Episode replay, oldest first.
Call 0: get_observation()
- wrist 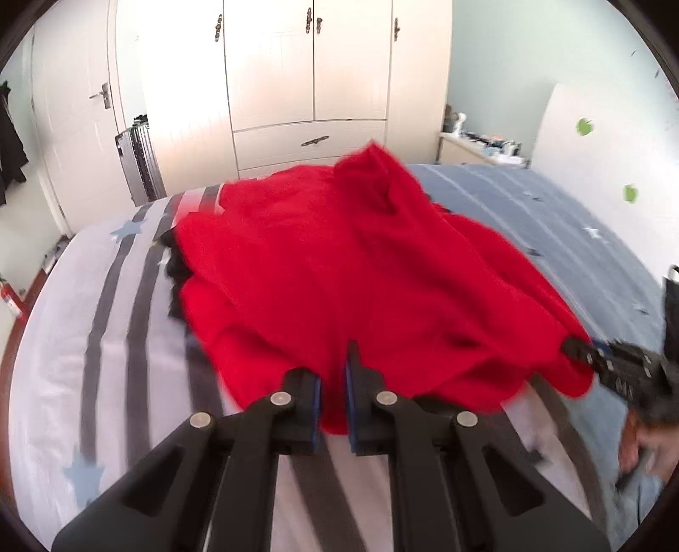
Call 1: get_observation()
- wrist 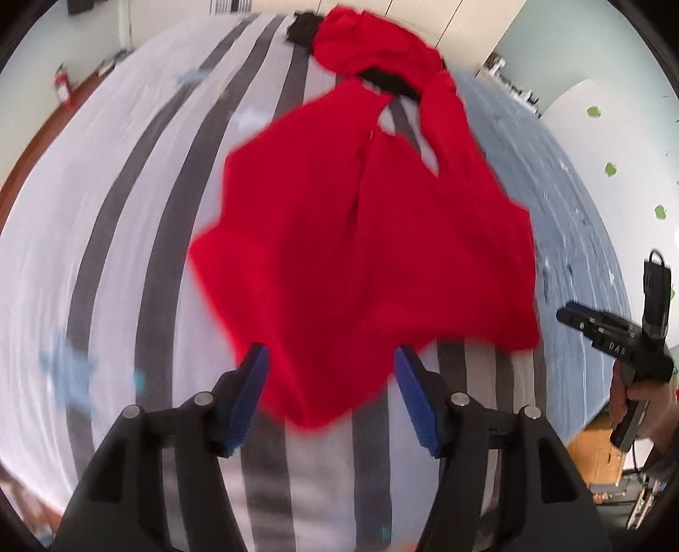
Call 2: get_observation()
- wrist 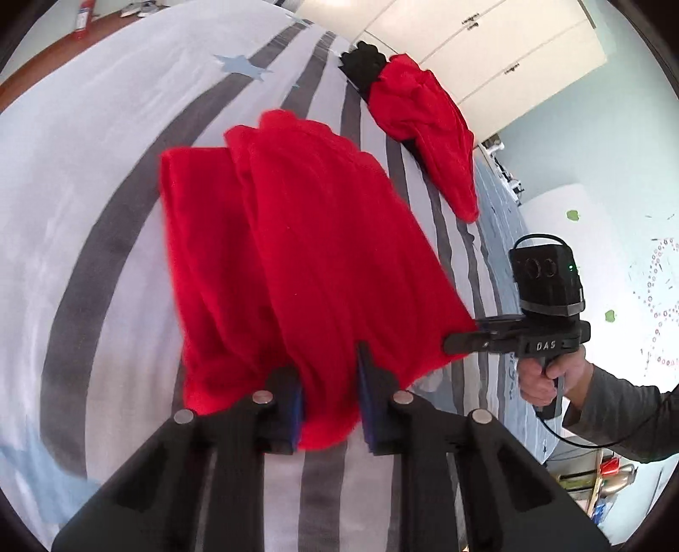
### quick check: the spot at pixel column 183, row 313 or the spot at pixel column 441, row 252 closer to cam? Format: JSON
{"result": "spot at pixel column 183, row 313"}

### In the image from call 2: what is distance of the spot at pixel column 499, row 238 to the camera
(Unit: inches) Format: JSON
{"result_in": 26.8}

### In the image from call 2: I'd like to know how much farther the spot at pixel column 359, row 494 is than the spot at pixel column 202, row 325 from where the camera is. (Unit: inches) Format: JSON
{"result_in": 1.0}

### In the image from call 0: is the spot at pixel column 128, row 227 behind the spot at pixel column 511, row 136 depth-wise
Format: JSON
{"result": false}

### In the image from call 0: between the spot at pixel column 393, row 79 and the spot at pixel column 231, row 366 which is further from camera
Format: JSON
{"result": "spot at pixel column 393, row 79"}

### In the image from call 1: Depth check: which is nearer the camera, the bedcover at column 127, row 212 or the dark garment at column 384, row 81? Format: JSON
{"result": "bedcover"}

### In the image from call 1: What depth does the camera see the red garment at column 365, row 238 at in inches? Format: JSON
{"result_in": 11.3}

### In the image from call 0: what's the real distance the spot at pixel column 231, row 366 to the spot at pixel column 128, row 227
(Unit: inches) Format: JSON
{"result_in": 23.2}

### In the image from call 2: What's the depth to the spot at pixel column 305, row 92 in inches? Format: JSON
{"result_in": 14.2}

